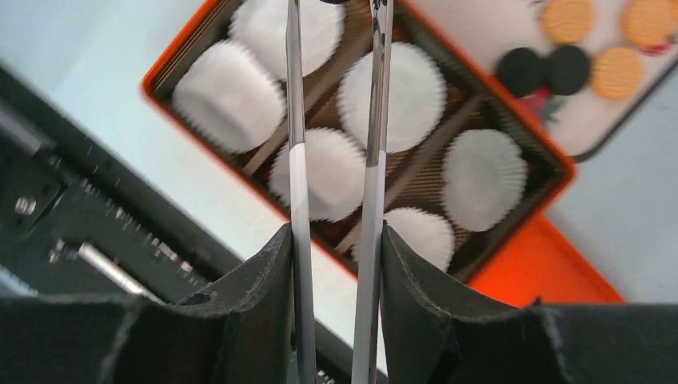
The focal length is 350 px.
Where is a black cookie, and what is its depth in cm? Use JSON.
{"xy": [519, 72], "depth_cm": 32.0}
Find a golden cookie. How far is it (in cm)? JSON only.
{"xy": [617, 66], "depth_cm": 32.2}
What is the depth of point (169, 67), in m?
0.283
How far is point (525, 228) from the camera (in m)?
0.299
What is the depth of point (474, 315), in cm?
6.2
